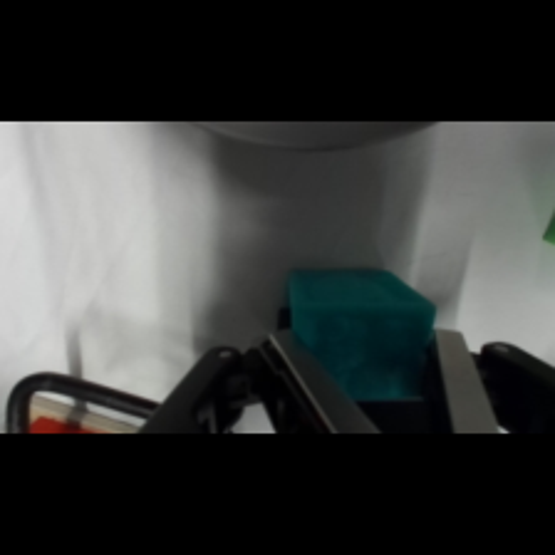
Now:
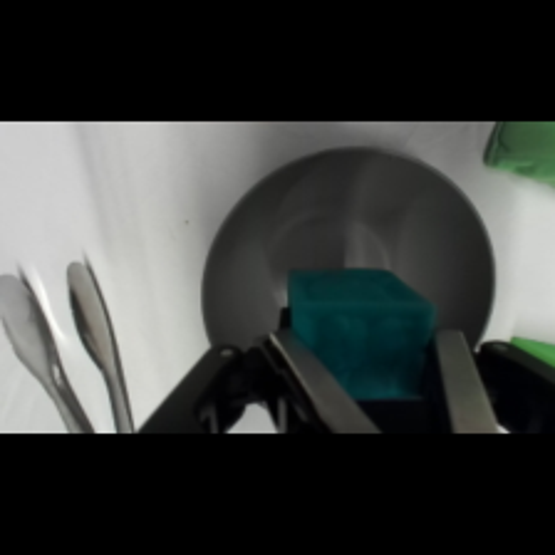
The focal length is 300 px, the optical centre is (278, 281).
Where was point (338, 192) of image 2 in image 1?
out of view
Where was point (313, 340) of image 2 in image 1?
moved
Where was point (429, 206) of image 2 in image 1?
out of view
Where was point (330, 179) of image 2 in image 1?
out of view
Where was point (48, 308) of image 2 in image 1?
out of view
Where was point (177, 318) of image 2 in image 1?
out of view
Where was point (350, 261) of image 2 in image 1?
out of view
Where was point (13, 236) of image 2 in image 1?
out of view
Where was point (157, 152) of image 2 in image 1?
out of view
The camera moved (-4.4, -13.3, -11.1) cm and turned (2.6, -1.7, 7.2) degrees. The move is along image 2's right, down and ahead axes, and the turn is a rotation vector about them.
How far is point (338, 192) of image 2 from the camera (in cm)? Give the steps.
In image 1: out of view, so can't triangulate
Depth ≈ 21.3 cm
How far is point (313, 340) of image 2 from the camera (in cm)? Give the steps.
In image 1: it moved, so can't triangulate
Depth ≈ 11.3 cm
